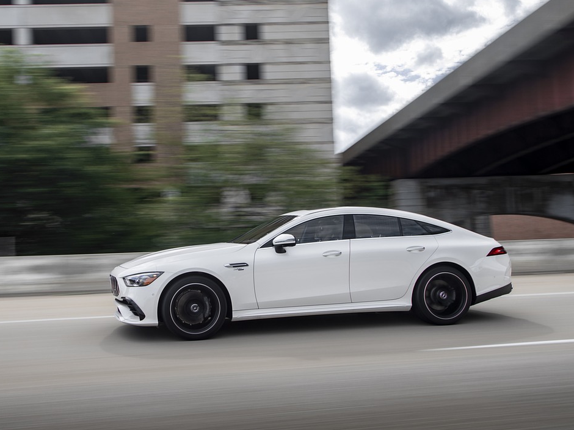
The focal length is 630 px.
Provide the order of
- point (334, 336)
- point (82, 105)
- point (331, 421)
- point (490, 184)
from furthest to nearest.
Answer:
point (490, 184) → point (82, 105) → point (334, 336) → point (331, 421)

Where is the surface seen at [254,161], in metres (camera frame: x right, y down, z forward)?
(-0.89, -1.48, 17.45)

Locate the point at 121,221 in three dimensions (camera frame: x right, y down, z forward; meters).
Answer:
(-4.59, 0.19, 17.52)

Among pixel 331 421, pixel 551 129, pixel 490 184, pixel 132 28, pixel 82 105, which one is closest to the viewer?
pixel 331 421

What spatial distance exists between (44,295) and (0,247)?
627 cm

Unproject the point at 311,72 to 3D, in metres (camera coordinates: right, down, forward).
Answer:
(1.45, -8.33, 36.67)

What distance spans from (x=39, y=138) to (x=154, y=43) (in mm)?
24387

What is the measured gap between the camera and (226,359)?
5.81m

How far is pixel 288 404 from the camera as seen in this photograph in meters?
4.56

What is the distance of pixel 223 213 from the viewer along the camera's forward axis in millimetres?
17340

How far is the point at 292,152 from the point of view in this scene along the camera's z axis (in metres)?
17.7

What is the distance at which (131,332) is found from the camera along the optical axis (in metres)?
7.18

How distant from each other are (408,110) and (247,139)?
25.9 feet

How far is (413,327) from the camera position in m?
7.11

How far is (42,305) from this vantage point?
9961 millimetres

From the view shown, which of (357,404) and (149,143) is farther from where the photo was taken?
(149,143)

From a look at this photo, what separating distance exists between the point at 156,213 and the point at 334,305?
11468 mm

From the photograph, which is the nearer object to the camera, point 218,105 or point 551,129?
point 218,105

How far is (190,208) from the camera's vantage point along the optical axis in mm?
17212

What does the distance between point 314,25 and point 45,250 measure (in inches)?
967

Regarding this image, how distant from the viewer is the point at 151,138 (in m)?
17.5

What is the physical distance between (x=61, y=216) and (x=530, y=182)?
61.6ft

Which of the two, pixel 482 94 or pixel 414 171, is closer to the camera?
pixel 482 94
